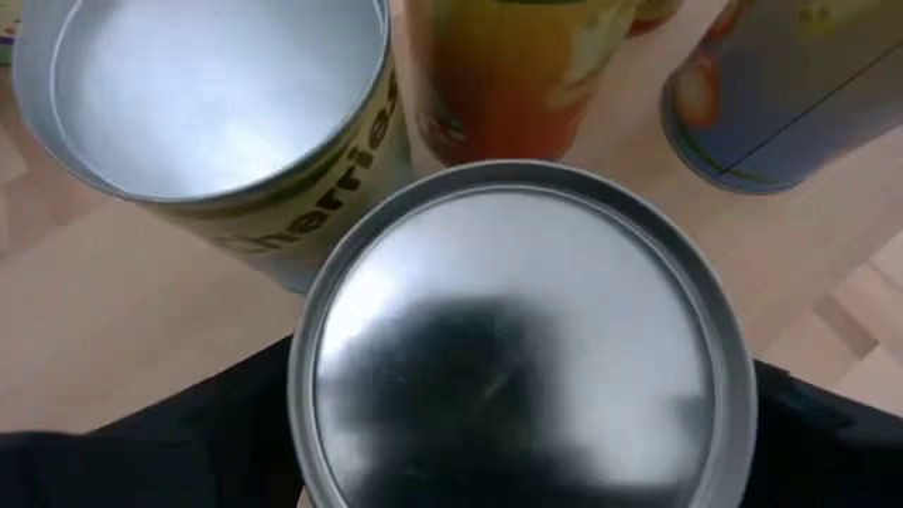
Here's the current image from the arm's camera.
Straight-line check: does the grey-topped can at pixel (x=522, y=366) lie more than 20 mm from the fingertips? Return a boolean.
=> True
Is the multicoloured can at pixel (x=779, y=98) at a distance of more than 170 mm from the gripper's fingertips, in a straight line? Return a boolean.
=> False
